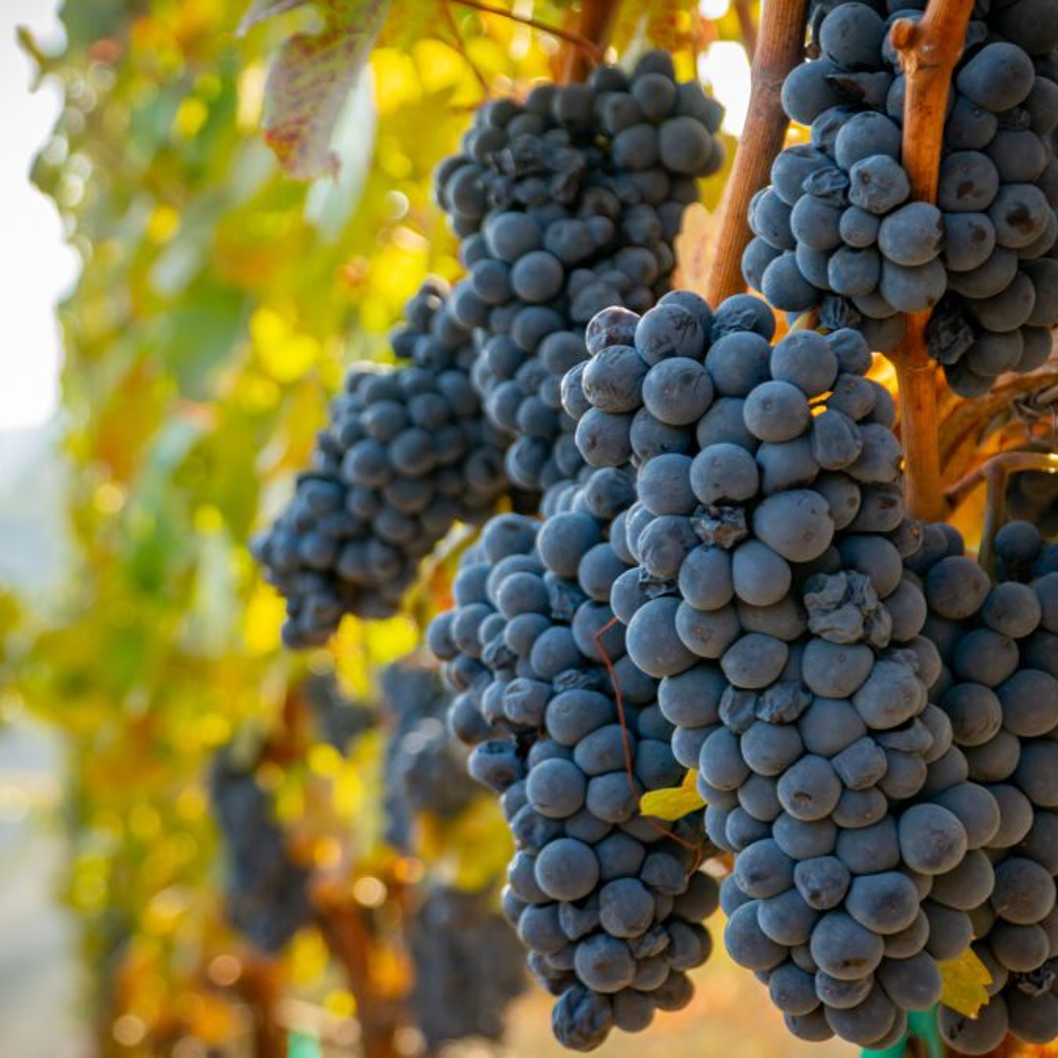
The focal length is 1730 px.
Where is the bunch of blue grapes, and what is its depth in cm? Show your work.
Position in the image: (790, 651)
Edge pixels: (693, 300), (892, 1041)
Size in the image = √((892 − 693)² + (1041 − 300)²) = 767 px
Physical size ≈ 18.0 cm
Depth = focal length × physical size ÷ size in the image = 1730 × 18.0 ÷ 767 = 40.6 cm
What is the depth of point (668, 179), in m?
0.546
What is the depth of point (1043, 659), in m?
0.432
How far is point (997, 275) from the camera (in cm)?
41.7
